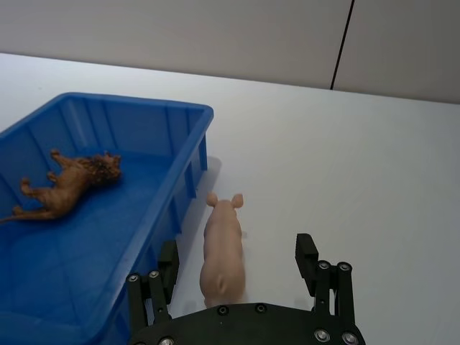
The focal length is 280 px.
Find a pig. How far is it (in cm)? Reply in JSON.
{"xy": [223, 277], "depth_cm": 17.5}
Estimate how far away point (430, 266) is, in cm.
24.0
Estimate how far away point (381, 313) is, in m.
0.21
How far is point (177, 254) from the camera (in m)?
0.17
